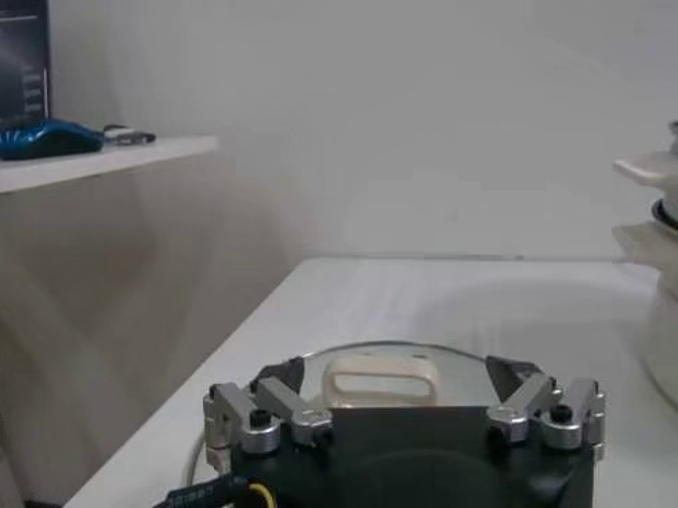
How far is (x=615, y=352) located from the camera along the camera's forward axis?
43.0 centimetres

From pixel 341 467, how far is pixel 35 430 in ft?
4.21

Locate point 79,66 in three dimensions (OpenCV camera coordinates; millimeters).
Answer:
(-433, -313, 791)

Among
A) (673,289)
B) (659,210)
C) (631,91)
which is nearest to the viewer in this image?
(673,289)

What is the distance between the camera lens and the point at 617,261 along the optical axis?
2.139 feet

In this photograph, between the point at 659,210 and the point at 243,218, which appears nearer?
the point at 659,210

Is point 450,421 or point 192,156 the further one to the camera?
point 192,156

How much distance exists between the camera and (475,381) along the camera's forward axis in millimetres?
405

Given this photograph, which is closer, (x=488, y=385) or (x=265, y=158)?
(x=488, y=385)

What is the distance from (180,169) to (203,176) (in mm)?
45

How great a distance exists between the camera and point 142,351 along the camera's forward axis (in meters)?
0.96

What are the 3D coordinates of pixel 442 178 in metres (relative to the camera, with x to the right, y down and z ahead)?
(0.160, -0.116, 0.692)

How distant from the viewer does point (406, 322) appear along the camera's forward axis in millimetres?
533

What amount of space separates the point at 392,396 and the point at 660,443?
20.2cm

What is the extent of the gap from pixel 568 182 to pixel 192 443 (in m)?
0.59

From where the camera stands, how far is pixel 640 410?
13.76 inches

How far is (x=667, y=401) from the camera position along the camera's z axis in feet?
1.17

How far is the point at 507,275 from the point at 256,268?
43.5cm

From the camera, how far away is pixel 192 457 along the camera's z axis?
0.35m

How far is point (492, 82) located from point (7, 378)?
121.4cm

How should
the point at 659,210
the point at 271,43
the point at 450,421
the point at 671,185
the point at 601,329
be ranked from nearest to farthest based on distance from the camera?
1. the point at 450,421
2. the point at 671,185
3. the point at 659,210
4. the point at 601,329
5. the point at 271,43

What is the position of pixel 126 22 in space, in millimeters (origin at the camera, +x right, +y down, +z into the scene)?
(-336, -366, 744)

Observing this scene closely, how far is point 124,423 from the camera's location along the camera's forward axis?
41.36 inches
